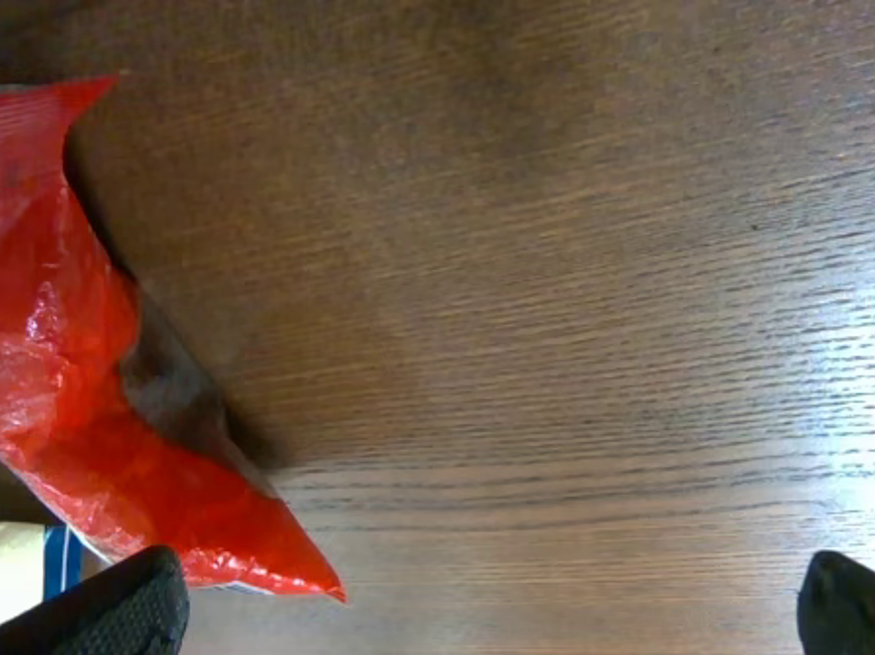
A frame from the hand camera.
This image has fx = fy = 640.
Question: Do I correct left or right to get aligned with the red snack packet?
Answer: left

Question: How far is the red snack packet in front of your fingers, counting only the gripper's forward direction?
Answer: about 6.2 cm

